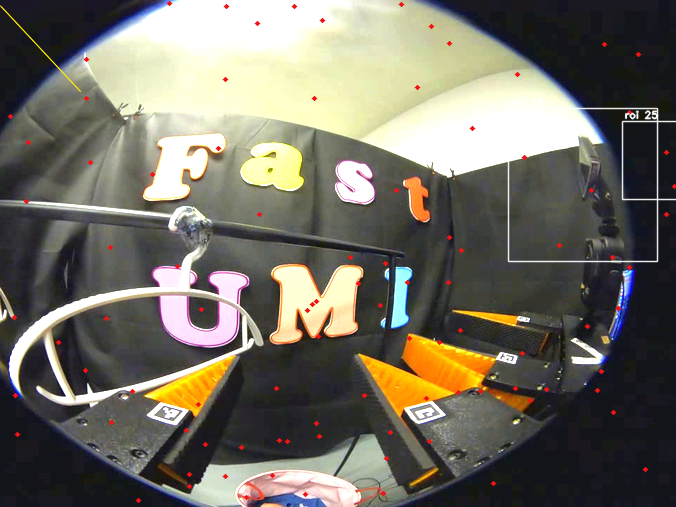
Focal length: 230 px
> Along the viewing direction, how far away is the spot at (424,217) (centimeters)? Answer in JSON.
{"value_cm": 90.9}
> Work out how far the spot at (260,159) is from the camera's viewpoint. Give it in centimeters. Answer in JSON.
{"value_cm": 63.4}
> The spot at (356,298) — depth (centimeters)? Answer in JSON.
{"value_cm": 74.6}
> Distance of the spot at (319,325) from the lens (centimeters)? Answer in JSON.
{"value_cm": 66.3}
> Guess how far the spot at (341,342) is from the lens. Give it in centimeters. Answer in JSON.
{"value_cm": 70.2}
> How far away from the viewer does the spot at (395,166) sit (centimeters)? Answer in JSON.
{"value_cm": 93.1}
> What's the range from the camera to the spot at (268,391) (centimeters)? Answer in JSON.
{"value_cm": 56.4}
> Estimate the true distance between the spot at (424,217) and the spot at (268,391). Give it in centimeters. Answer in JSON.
{"value_cm": 94.6}
